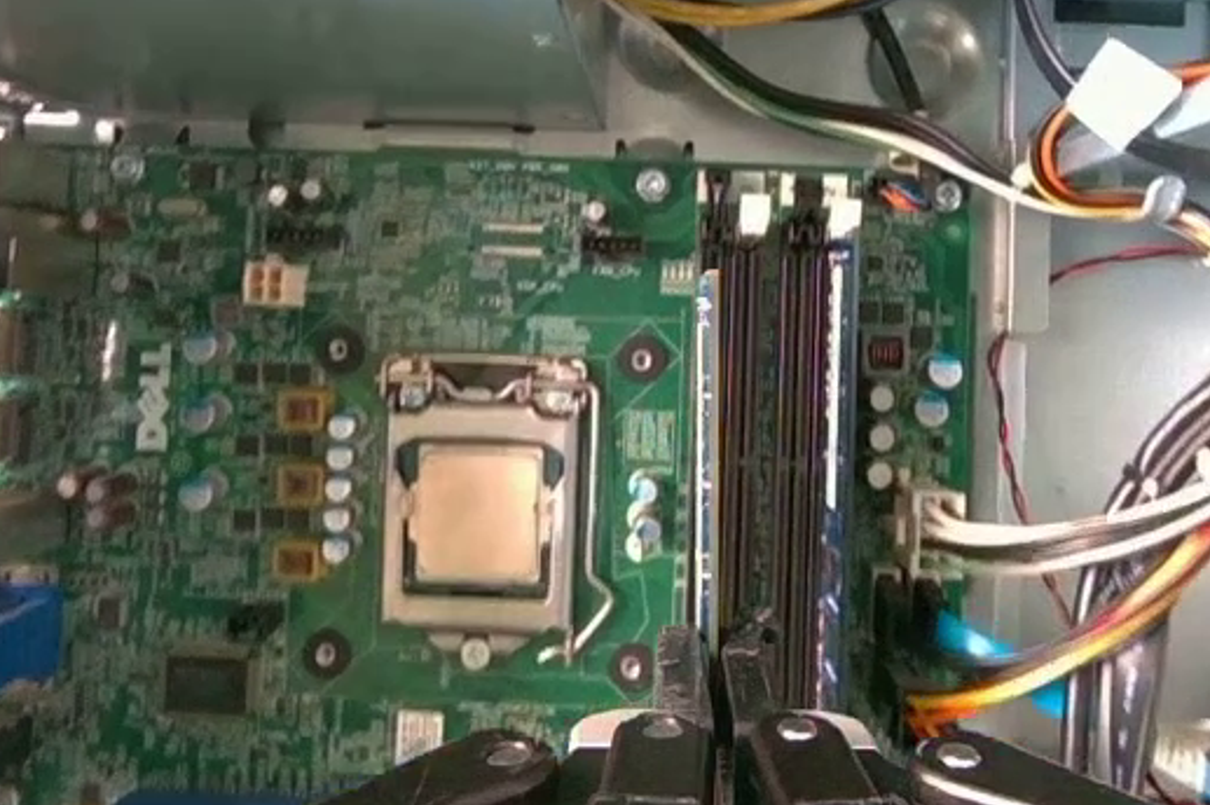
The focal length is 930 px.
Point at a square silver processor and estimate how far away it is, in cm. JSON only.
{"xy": [487, 429], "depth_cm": 22.5}
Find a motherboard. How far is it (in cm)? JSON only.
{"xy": [373, 429], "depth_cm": 22.7}
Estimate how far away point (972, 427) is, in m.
0.227
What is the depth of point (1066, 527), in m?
0.182
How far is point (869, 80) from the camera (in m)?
0.242
